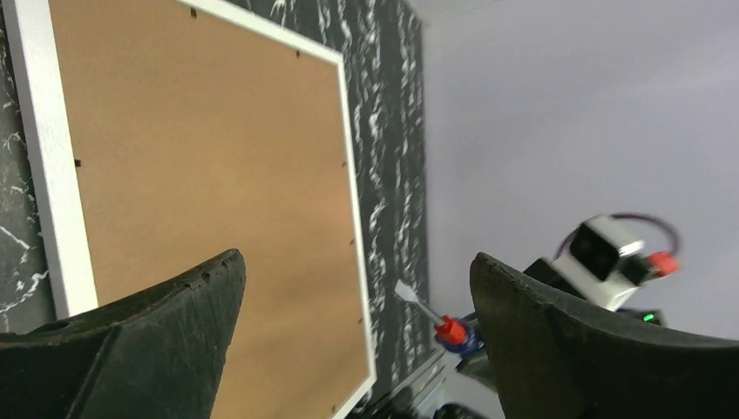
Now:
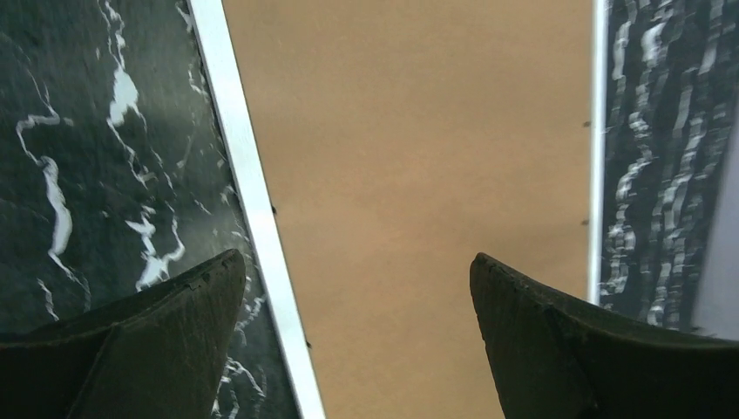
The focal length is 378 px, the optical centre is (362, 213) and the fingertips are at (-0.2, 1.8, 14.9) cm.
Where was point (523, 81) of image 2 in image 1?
[300, 119]
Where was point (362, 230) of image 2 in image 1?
[172, 209]
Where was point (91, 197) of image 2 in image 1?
out of view
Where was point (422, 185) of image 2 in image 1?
[226, 179]
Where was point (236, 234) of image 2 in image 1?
[16, 189]
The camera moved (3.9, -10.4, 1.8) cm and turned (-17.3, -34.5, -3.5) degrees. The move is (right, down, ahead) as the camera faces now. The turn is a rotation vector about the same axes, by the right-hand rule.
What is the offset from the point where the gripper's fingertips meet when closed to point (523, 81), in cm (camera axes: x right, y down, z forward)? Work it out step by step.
In image 1: (300, 119)
Lens distortion: small
Without the rotation = (300, 119) rotated by (17.3, 34.5, 3.5) degrees = (563, -35)
Shift in y = -35 − 81 = -116 px
Pixels from centre = -35 − 213 = -248 px
Depth = (focal length × move down − pixels from centre × move ahead) / shift = (378 × (-10.4) − (-248) × 1.8) / (-116) = (-3931.2 − (-446.4)) / (-116) = -3484.8 / (-116) = 30.0 cm
Right of the camera = (x − centre x) × depth / focal length = (523 − 362) × 30.0 / 378 = 12.8 cm
Down from the camera = (y − centre y) × depth / focal length = (81 − 213) × 30.0 / 378 = -10.5 cm
Offset = (right, down, depth) − fingertips = (12.8, -10.5, 30.0) − (-0.2, 1.8, 14.9) = (13.0, -12.3, 15.1) cm
Between the fingers? no
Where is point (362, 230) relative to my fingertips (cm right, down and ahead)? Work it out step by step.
In image 1: (172, 209)
Lens distortion: small
Without the rotation = (172, 209) rotated by (17.3, 34.5, 3.5) degrees = (416, 90)
Shift in y = 90 − 230 = -140 px
Pixels from centre = 90 − 213 = -123 px
Depth = (focal length × move down − pixels from centre × move ahead) / shift = (378 × (-10.4) − (-123) × 1.8) / (-140) = (-3931.2 − (-221.4)) / (-140) = -3709.8 / (-140) = 26.5 cm
Right of the camera = (x − centre x) × depth / focal length = (362 − 362) × 26.5 / 378 = 0.0 cm
Down from the camera = (y − centre y) × depth / focal length = (230 − 213) × 26.5 / 378 = 1.2 cm
Offset = (right, down, depth) − fingertips = (0.0, 1.2, 26.5) − (-0.2, 1.8, 14.9) = (0.2, -0.6, 11.6) cm
Between the fingers? no
